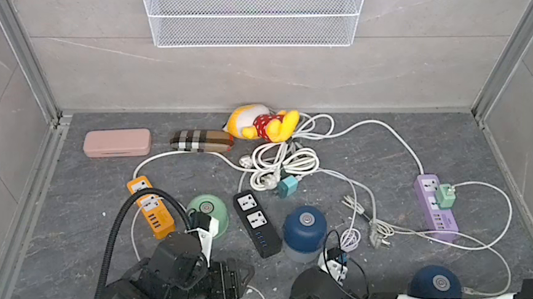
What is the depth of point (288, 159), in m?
1.08
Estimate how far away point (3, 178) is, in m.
1.04
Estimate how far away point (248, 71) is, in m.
1.17
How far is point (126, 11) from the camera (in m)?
1.03
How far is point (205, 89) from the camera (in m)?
1.22
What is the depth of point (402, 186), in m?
1.08
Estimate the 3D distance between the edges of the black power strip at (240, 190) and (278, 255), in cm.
16.8
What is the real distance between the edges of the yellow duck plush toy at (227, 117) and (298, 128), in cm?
19.1
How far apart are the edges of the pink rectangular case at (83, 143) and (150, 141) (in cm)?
17.2
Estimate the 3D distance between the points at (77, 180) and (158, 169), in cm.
19.7
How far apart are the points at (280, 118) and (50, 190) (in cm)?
57.7
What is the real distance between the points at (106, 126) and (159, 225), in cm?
37.1
